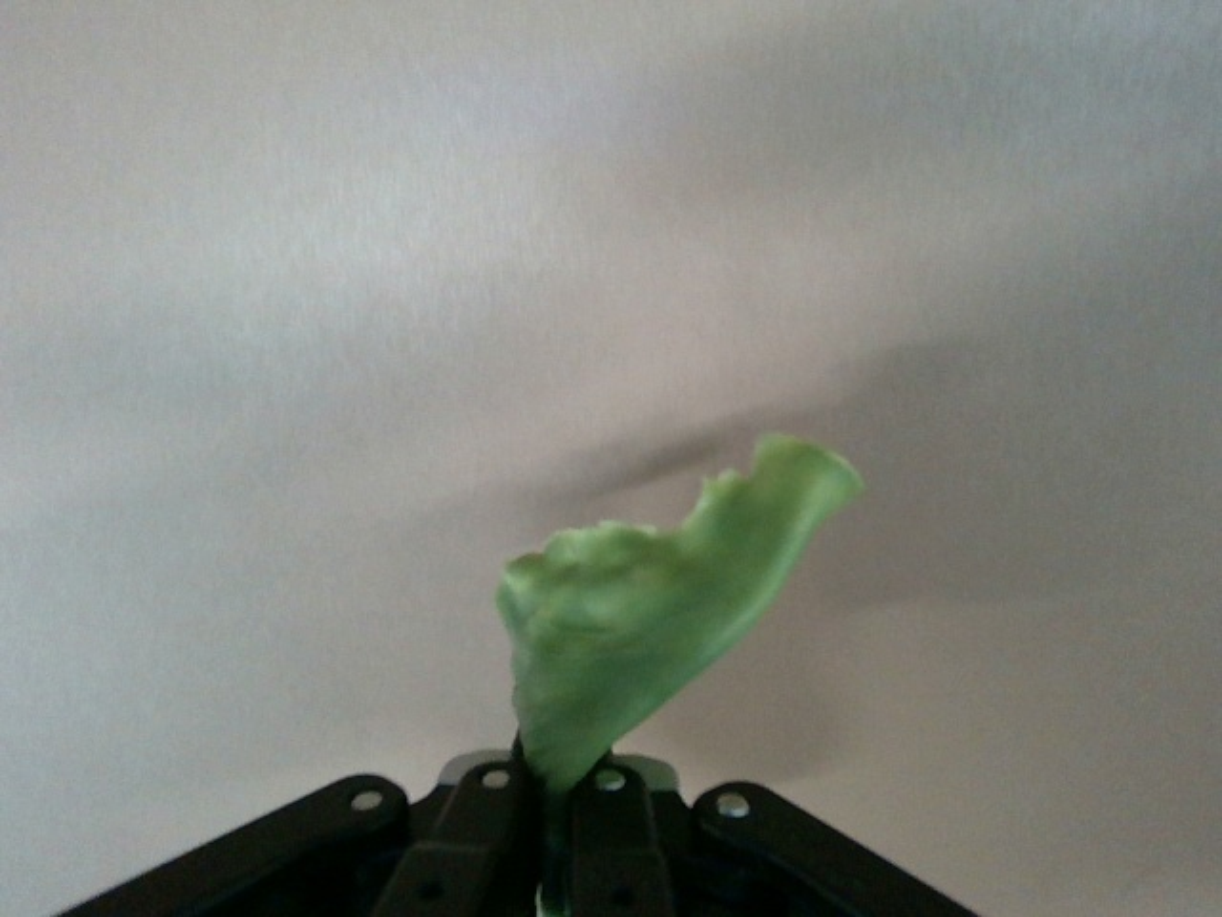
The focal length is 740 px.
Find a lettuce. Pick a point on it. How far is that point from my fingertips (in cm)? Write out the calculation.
Where the fingertips would meet: at (570, 746), depth ~ 16.4 cm
Lettuce: at (638, 623), depth ~ 12.0 cm
Ahead = object depth - fingertip depth = 12.0 - 16.4 = -4.4 cm
Right of the fingertips ~ 1.4 cm
Down from the fingertips ~ -3.7 cm
Total distance = sqrt(ahead**2 + right**2 + down**2) = sqrt((-4.4)**2 + 1.4**2 + (-3.7)**2) = 5.9 cm
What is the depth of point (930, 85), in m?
0.150
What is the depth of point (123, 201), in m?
0.177
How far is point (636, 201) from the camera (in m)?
0.164
